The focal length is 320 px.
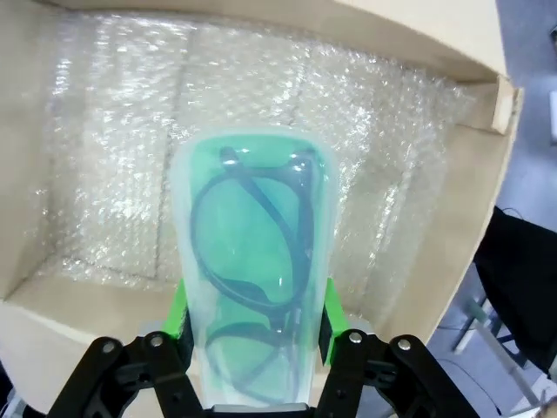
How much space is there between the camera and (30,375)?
0.379 meters

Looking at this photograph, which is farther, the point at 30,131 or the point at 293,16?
the point at 30,131

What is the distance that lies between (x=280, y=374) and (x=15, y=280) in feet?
0.853

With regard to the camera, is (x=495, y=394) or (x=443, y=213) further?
(x=495, y=394)

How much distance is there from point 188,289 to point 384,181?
202mm

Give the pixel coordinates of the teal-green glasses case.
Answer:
(252, 227)

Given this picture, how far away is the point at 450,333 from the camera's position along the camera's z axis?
5.141 feet

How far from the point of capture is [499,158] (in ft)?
0.566

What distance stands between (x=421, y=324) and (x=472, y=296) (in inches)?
63.66

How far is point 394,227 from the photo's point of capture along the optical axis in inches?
10.54

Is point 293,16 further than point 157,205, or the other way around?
point 157,205

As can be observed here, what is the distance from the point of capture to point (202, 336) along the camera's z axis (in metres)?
0.123

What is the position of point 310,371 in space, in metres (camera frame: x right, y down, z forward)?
(0.014, 0.072, 0.132)

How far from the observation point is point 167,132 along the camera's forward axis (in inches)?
9.57

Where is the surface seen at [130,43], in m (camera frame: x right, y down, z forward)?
(-0.122, -0.141, 0.211)

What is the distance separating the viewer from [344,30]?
0.186m

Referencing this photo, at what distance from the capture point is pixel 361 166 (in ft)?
0.845

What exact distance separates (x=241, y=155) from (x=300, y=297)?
58 mm
